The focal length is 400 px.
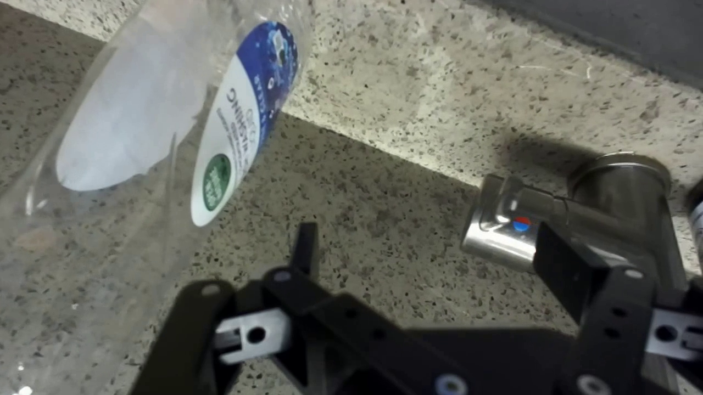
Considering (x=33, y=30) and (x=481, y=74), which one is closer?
(x=481, y=74)

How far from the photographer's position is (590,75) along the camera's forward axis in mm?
213

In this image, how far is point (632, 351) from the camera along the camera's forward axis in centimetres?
8.0

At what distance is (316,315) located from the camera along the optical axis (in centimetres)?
9.0

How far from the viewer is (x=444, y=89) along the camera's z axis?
9.59 inches

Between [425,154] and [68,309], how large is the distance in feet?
0.747

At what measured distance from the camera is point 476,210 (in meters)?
0.217

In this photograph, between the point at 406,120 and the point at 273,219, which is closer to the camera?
the point at 273,219

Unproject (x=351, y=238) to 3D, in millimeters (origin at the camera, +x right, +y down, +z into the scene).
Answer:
(-2, 25, 251)

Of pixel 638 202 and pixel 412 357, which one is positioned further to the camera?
pixel 638 202

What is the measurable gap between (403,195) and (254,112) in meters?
0.130

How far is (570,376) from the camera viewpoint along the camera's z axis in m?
0.072

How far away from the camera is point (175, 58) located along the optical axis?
16.9 cm

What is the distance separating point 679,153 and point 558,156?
6.3 cm

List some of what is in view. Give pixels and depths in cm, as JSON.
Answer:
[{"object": "blue label", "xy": [236, 121], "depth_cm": 17.1}]

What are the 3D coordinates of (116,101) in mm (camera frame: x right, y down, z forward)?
(-92, -38, 156)

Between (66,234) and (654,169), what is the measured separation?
33.4 cm

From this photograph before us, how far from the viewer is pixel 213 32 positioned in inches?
7.30
